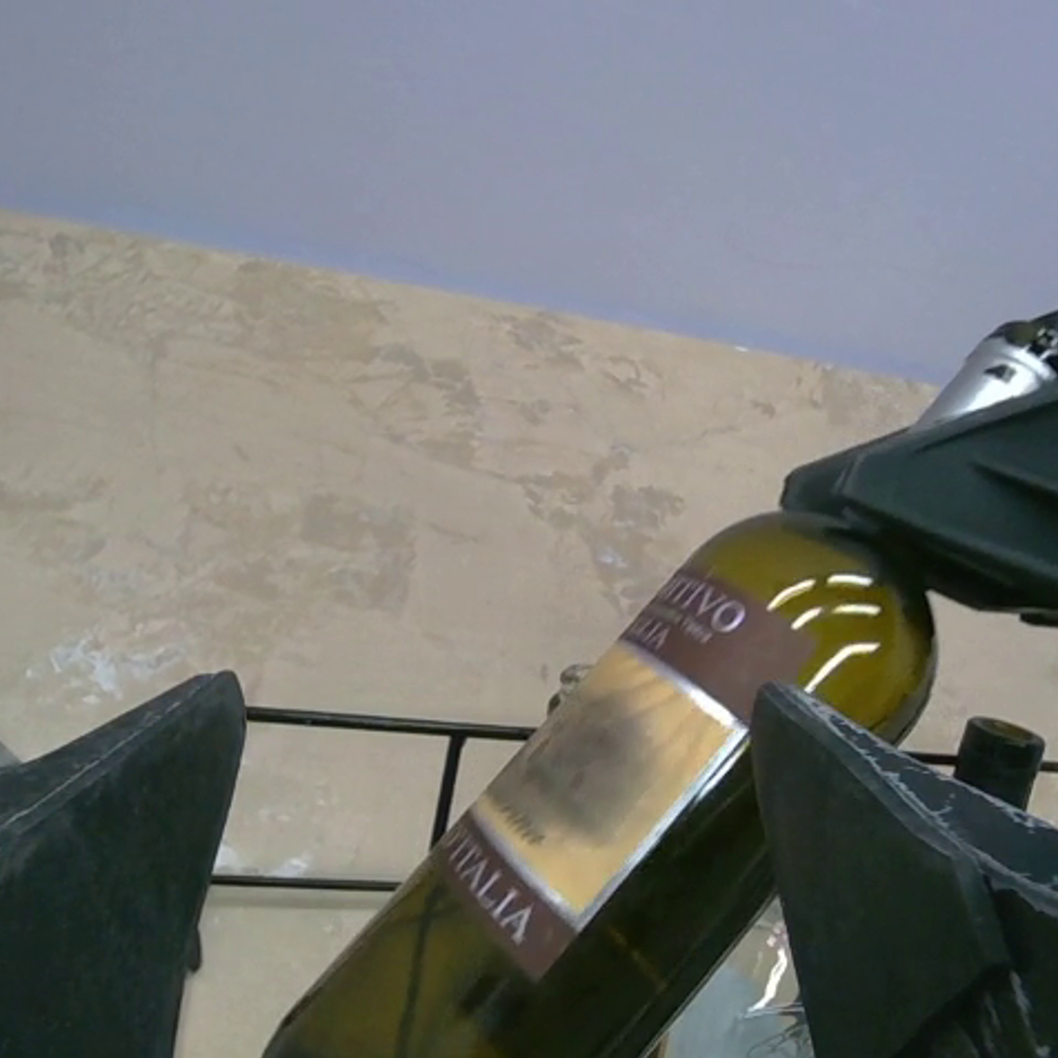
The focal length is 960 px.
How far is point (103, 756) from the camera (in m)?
0.103
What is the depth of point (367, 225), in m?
0.724
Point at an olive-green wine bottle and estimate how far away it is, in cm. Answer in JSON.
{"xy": [587, 894], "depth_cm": 21.8}
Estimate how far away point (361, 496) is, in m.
0.627
